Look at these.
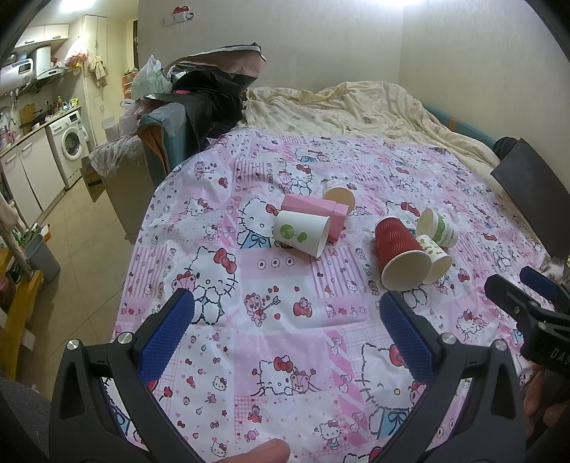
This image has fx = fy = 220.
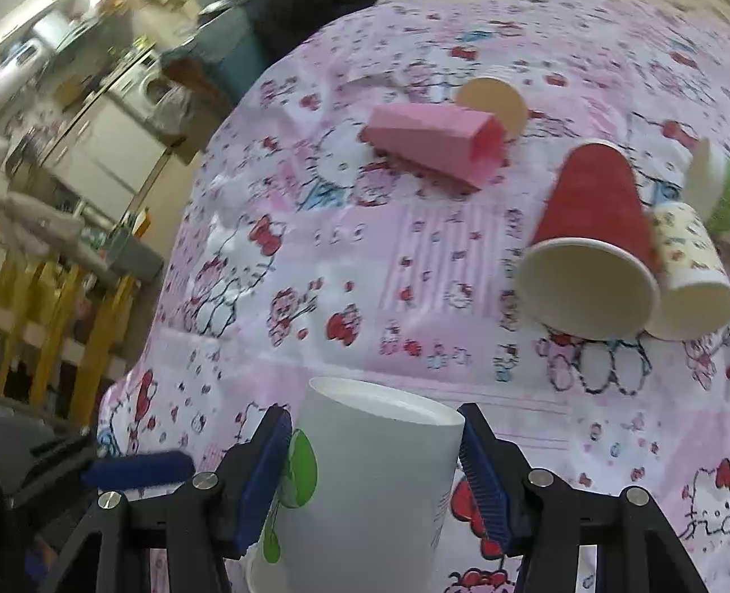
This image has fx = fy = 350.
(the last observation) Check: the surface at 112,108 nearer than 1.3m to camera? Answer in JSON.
{"value": false}

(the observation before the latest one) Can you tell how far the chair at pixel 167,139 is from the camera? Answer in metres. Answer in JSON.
{"value_m": 0.419}

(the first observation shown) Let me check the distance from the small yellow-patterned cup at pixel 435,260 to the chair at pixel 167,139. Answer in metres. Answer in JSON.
{"value_m": 0.583}

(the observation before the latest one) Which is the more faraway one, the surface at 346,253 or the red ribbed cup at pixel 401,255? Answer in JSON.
{"value": "surface at 346,253"}

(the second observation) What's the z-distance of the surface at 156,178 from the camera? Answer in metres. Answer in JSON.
{"value_m": 2.107}

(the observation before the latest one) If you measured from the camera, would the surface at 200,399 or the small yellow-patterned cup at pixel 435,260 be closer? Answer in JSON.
{"value": "surface at 200,399"}

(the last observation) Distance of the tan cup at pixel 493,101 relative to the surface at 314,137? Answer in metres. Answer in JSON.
{"value_m": 0.212}

